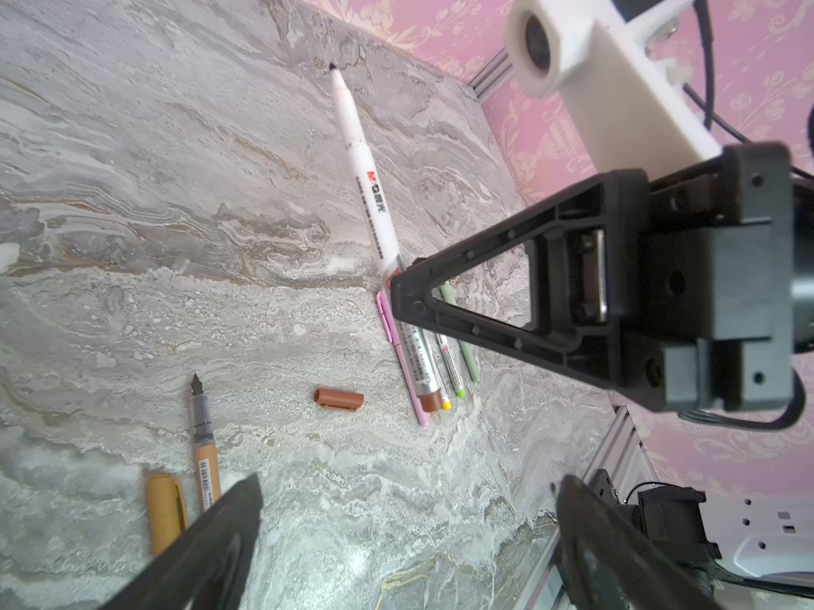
The arm nudges the brown cap at (332, 399) directly toward the tan pen at (204, 446). In which image direction does the brown cap at (332, 399) move, left or right?
a. left b. right
-> a. left
For the tan pen at (204, 446) and the white pen at (367, 174) to be equally far from the camera by moving only the white pen at (367, 174), should the white pen at (367, 174) go toward the camera or away from the camera?
a. away from the camera b. toward the camera
-> a. away from the camera
Mirror the photo across its vertical centre line. From the tan pen at (204, 446), which way is the white pen at (367, 174) now, left or right?
a. left b. right
-> a. left
Pulled directly away from the camera, would the white pen at (367, 174) lead the way ahead of the tan pen at (204, 446)?
a. yes b. no
-> b. no
